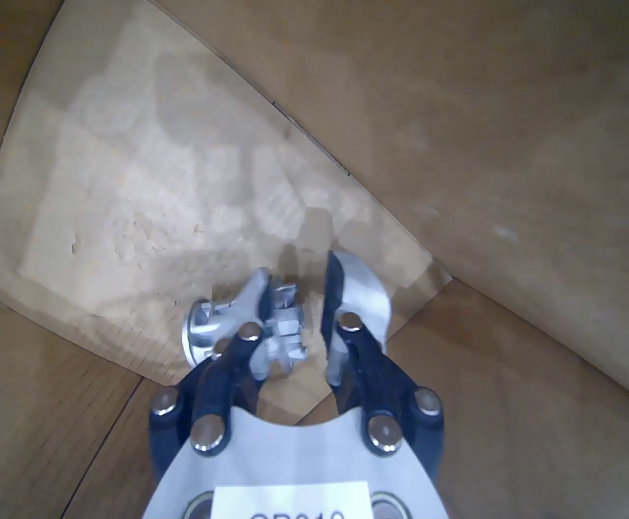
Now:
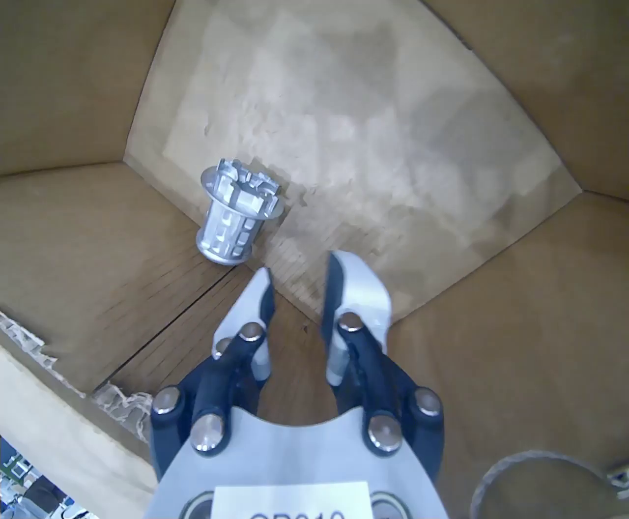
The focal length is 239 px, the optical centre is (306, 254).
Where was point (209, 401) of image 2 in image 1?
on the gripper
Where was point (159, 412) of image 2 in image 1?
on the gripper
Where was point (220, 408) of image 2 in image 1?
on the gripper
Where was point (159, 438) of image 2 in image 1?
on the gripper
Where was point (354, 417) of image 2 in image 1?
on the gripper
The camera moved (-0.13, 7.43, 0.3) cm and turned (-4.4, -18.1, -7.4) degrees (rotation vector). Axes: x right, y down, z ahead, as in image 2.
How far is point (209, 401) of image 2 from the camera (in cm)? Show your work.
Match in image 1: it moves with the camera, so can't triangulate
Depth by eye: about 6.6 cm
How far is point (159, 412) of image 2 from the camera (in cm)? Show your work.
Match in image 1: it moves with the camera, so can't triangulate
Depth by eye: about 6.8 cm
